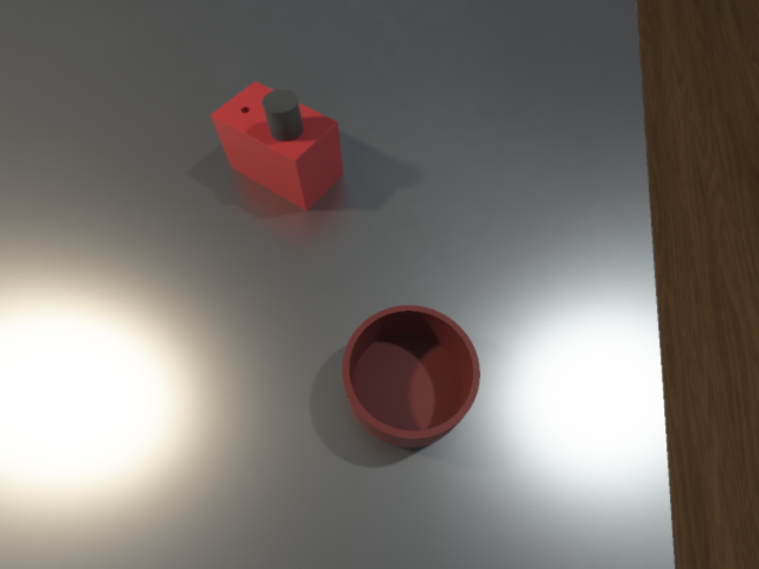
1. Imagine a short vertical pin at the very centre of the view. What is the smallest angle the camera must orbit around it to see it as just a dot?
30 degrees
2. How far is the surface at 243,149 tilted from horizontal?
90 degrees
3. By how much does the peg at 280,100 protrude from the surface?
0.9 inches
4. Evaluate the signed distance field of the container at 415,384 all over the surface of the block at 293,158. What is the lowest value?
4.7 inches
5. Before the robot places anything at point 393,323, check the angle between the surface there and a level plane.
89 degrees
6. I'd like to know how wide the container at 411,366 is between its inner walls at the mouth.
2.7 inches
